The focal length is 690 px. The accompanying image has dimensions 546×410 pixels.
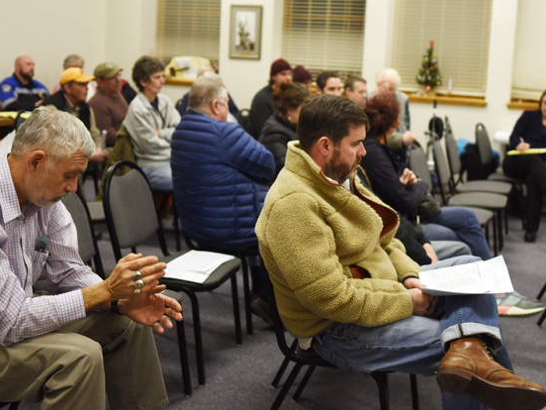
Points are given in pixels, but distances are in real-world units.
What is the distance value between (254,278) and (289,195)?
1581 mm

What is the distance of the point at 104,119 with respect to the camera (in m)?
5.77

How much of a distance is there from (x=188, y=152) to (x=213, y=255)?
0.58 m

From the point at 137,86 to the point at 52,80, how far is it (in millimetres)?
2973

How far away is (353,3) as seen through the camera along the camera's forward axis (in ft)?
25.3

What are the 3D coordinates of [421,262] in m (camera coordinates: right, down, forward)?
(0.63, 0.25, 2.89)

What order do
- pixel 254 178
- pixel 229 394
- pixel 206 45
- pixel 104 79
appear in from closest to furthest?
pixel 229 394
pixel 254 178
pixel 104 79
pixel 206 45

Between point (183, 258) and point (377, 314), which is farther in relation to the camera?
point (183, 258)

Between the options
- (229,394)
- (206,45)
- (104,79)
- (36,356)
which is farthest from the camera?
(206,45)

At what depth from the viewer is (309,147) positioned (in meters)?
2.20

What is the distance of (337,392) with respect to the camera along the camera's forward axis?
2.78m

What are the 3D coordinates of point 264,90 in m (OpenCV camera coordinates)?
(-0.07, -0.93, 5.57)

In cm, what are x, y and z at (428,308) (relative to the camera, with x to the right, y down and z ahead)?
(49, 32, 213)

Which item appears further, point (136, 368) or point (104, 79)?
point (104, 79)

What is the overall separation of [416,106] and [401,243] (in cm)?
497

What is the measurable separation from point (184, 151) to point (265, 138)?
2.46 ft

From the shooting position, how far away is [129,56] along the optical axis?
8391 mm

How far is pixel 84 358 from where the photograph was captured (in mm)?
1821

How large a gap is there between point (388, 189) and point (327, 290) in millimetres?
1424

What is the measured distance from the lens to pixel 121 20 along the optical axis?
837 cm

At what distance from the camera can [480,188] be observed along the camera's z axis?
516cm

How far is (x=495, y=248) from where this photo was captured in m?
4.98

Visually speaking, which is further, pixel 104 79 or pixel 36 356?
pixel 104 79
